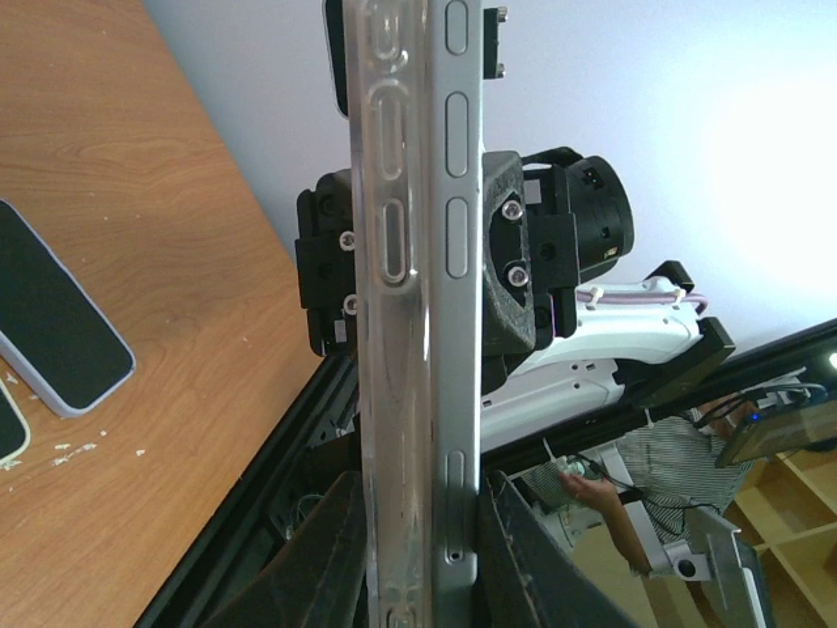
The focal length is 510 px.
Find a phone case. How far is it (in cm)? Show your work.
Location: (413, 52)
Endpoints: (358, 313), (480, 313)
Apparent size = 480 - 358 = 122 px
Real size ≈ 1.8 cm
Depth = focal length · real size / apparent size = 510 · 1.8 / 122 = 7.5 cm
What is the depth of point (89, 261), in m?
0.411
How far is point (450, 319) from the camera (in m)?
0.076
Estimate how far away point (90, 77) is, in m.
0.512
